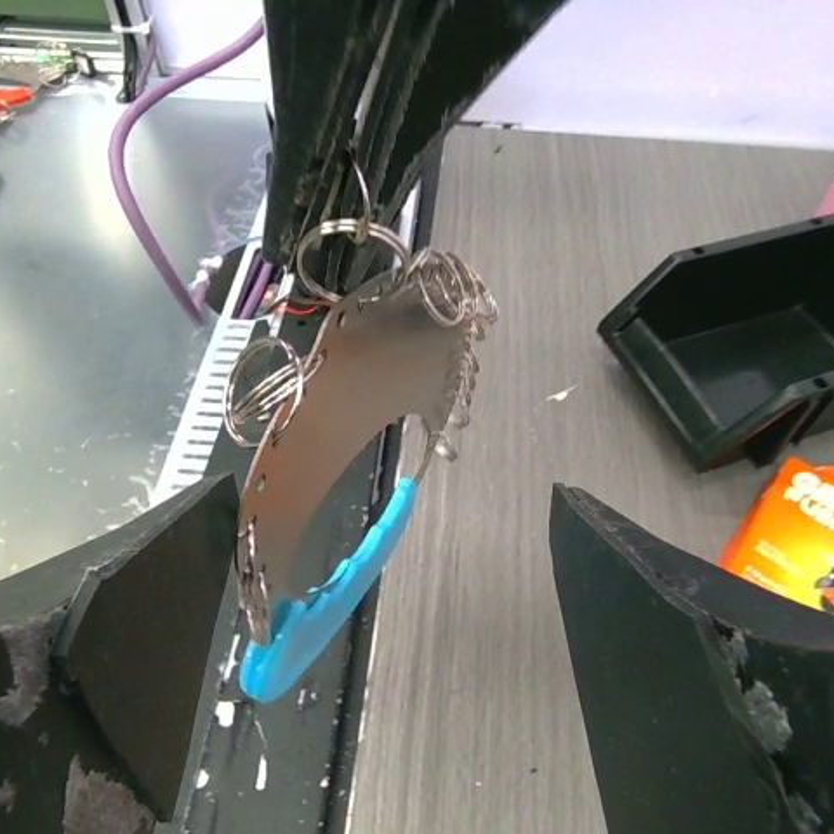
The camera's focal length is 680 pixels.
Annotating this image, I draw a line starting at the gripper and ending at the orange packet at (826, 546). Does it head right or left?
Right.
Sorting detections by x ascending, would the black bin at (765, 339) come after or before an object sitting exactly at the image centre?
After.
